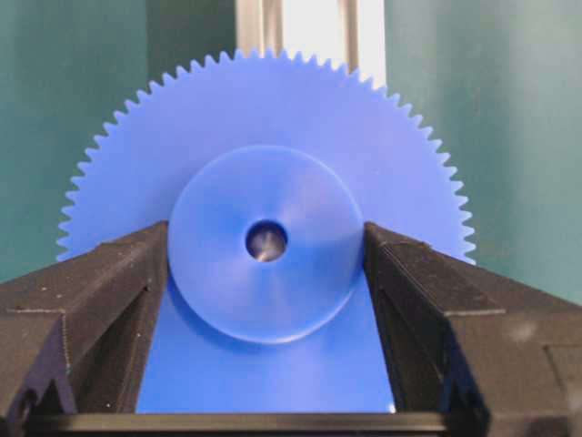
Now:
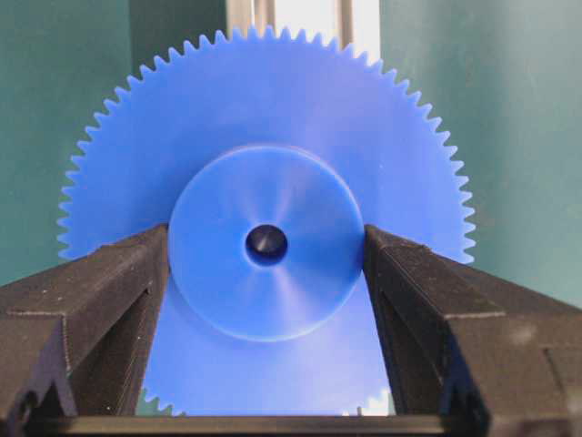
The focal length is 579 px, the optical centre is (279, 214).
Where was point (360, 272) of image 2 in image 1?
moved
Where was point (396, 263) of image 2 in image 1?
on the gripper
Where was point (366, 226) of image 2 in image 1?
moved
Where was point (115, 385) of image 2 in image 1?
on the gripper
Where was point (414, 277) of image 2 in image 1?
on the gripper
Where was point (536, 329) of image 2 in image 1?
on the gripper
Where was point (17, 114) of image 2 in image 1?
out of view
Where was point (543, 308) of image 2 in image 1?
on the gripper
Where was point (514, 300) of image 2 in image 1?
on the gripper
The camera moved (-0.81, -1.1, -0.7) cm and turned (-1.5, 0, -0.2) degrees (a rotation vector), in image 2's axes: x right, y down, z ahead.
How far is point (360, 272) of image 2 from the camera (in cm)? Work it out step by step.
Match in image 1: it moved, so can't triangulate
Estimated depth ~ 15.5 cm
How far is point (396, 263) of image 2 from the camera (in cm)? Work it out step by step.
Match in image 1: it moves with the camera, so can't triangulate
Estimated depth ~ 12.7 cm
